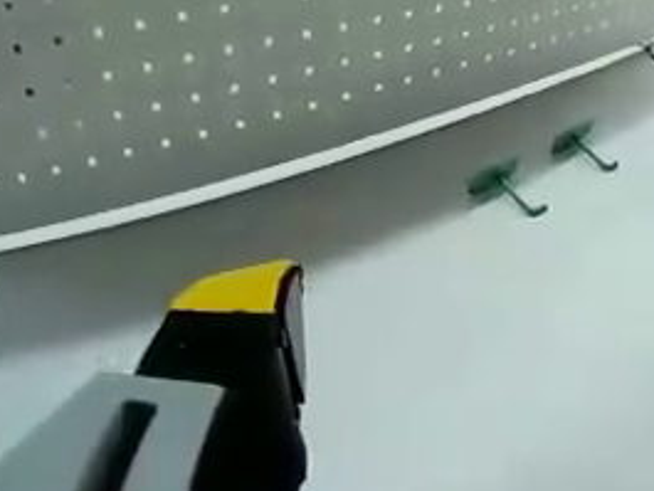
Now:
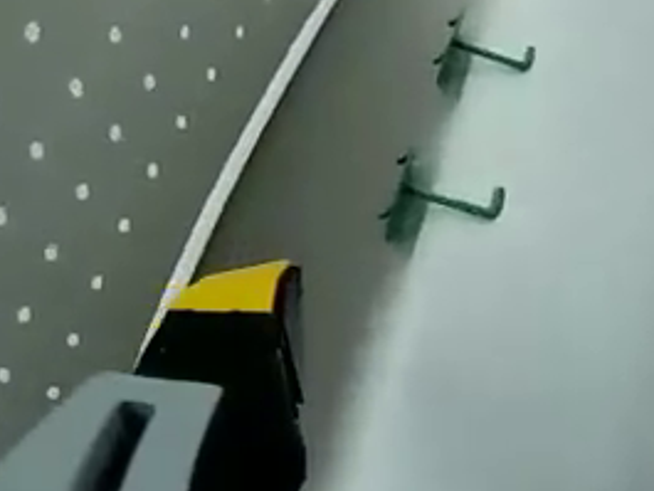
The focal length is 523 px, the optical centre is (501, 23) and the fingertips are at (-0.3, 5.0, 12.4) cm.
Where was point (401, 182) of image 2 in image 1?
[497, 171]
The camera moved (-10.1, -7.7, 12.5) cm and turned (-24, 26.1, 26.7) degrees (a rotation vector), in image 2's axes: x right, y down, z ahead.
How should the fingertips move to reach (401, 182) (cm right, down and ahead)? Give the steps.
Match in image 1: (497, 171)
Lens distortion: small
Corrected for the turn = (497, 171) rotated by (24, -26.1, -26.7) degrees = (272, -1)
Parallax in y = -1 − 182 = -183 px
Pixels from centre = -1 − 23 = -24 px
Depth = (focal length × move down − pixels from centre × move ahead) ÷ parallax = (523 × (-7.7) − (-24) × 12.5) ÷ (-183) = (-4027.1 − (-300)) ÷ (-183) = -3727.1 ÷ (-183) = 20.4 cm
Right of the camera ≈ -4.1 cm
Down from the camera ≈ 6.5 cm
From the fingertips = (right, down, depth) − fingertips = (-4.1, 6.5, 20.4) − (-0.3, 5.0, 12.4) = (-3.8, 1.5, 8.0) cm
Between the fingers? no
